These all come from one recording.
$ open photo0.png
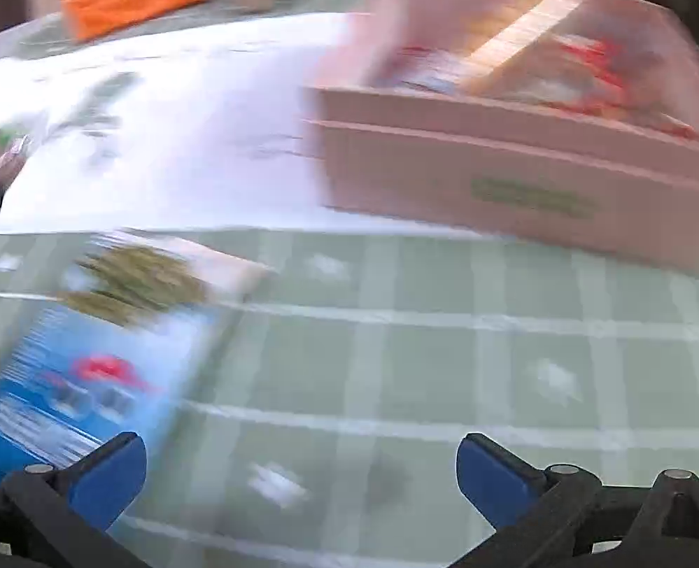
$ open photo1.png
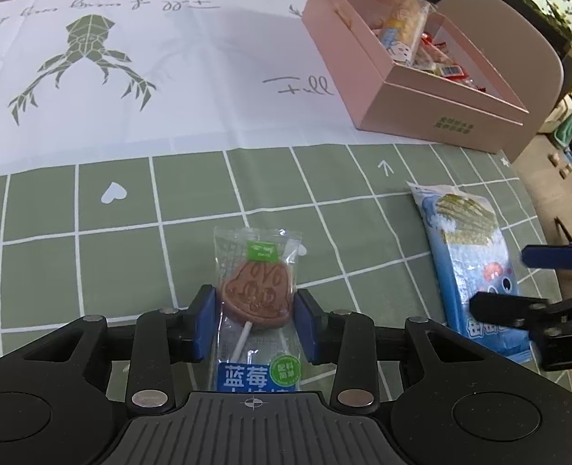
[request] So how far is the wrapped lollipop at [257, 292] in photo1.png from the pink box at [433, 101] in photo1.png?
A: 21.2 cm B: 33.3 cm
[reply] A
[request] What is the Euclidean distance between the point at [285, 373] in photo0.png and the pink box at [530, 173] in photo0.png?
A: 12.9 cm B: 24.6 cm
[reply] A
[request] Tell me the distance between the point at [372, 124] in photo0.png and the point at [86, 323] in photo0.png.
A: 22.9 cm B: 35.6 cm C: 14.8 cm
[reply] C
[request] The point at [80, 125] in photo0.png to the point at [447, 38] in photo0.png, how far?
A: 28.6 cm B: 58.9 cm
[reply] A
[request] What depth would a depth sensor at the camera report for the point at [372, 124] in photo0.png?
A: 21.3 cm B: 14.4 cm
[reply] A
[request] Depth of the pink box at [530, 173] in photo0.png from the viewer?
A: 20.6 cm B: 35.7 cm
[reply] A
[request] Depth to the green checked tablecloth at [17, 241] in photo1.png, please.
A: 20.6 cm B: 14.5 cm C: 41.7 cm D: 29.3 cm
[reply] B
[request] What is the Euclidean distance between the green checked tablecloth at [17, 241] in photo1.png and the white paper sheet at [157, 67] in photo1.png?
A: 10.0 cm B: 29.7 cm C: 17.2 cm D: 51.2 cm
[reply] C
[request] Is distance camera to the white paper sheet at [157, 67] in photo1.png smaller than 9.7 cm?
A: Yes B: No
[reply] B
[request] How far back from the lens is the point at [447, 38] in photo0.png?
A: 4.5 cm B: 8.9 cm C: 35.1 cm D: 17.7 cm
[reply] C
